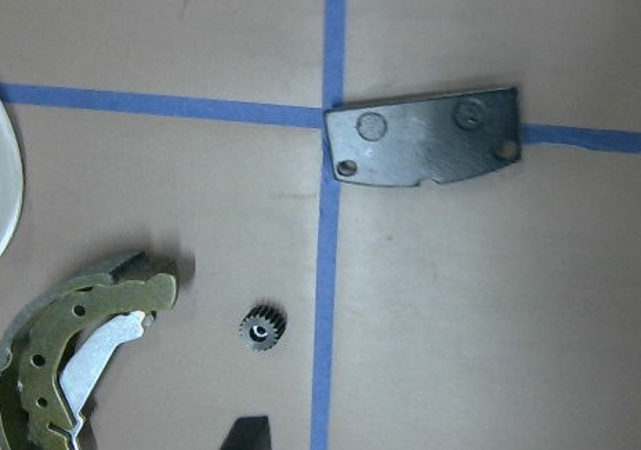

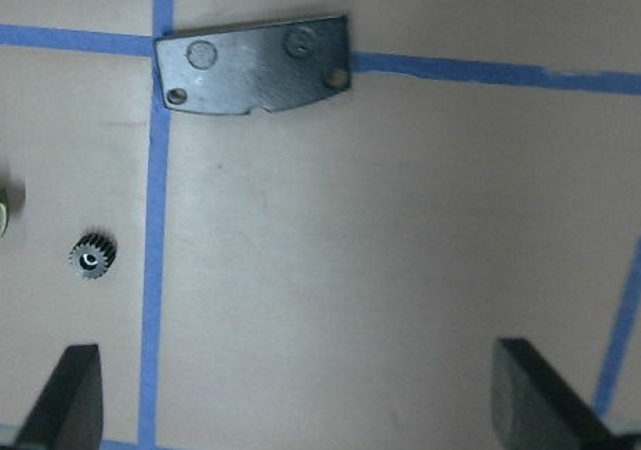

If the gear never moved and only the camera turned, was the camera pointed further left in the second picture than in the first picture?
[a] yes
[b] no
[b] no
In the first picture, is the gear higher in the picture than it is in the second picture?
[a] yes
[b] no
[b] no
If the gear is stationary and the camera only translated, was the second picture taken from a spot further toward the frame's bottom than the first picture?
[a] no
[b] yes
[b] yes
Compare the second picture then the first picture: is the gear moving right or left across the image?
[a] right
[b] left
[a] right
